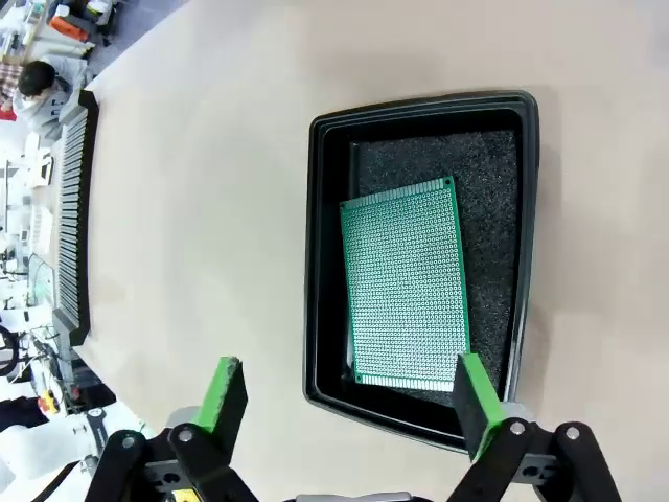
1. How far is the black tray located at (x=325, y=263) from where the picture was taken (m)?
0.235 m
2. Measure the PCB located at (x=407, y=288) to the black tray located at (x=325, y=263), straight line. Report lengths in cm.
5.3 cm
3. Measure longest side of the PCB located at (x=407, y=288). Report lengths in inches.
4.8 in
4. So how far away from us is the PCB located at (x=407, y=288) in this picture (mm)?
217 mm
